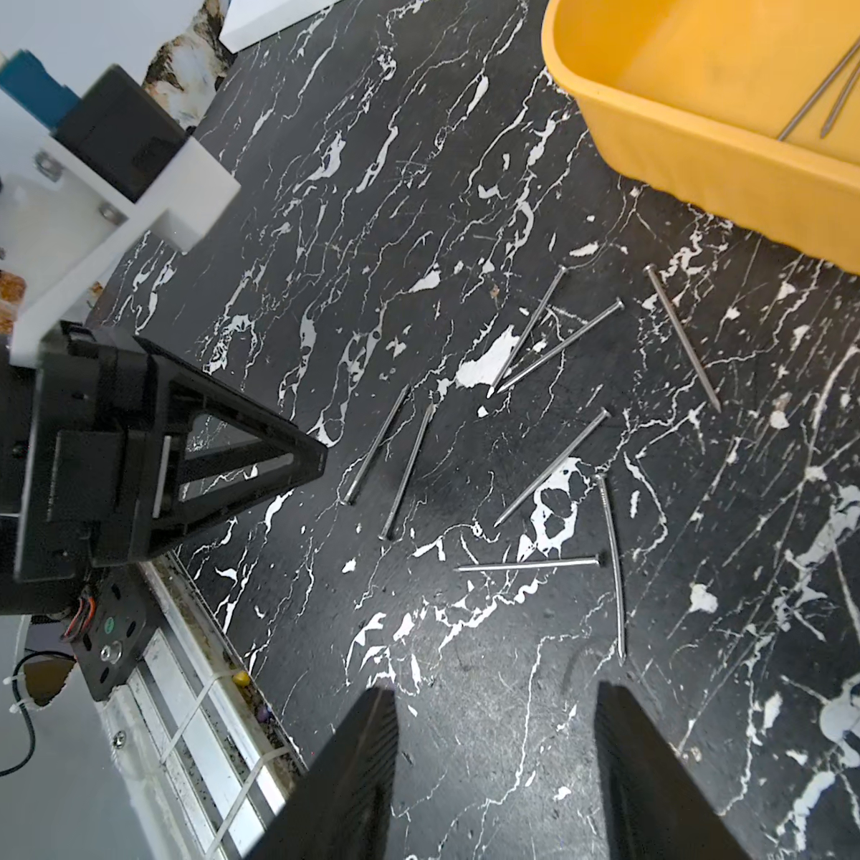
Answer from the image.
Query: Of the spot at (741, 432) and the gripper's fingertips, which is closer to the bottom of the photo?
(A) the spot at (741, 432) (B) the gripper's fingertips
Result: B
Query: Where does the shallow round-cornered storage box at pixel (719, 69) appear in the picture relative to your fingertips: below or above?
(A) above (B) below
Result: A
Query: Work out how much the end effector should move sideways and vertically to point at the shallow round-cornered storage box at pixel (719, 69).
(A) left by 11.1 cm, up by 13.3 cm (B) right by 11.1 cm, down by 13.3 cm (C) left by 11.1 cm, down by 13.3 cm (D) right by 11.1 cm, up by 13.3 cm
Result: D
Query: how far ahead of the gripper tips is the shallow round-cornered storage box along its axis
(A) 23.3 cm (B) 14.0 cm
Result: A
